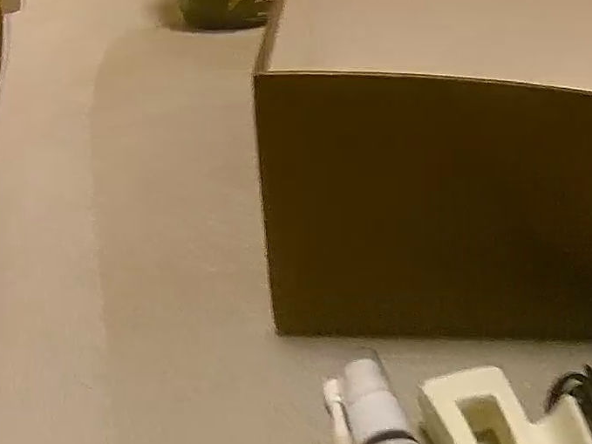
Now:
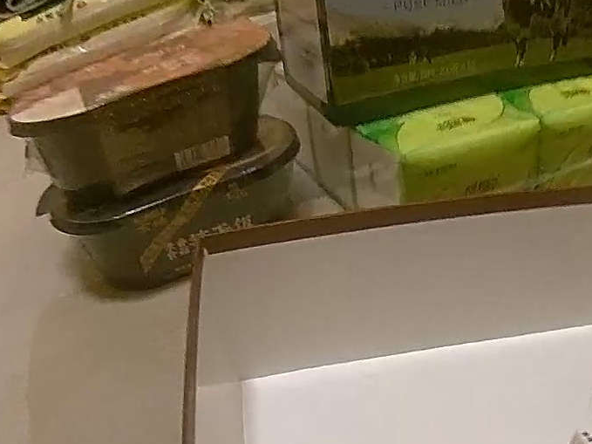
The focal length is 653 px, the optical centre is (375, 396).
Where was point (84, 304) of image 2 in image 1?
[164, 32]
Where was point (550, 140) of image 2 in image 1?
out of view
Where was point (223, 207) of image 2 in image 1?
out of view
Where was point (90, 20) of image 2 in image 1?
out of view
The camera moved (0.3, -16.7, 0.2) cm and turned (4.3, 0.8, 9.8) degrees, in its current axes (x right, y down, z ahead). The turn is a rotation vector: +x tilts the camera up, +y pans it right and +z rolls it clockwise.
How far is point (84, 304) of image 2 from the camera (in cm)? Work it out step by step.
Same point in image 1: (164, 32)
Lens distortion: too large to triangulate
Estimated depth ≈ 49.9 cm
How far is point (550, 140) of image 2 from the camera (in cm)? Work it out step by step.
Same point in image 1: out of view, so can't triangulate
Estimated depth ≈ 48.3 cm
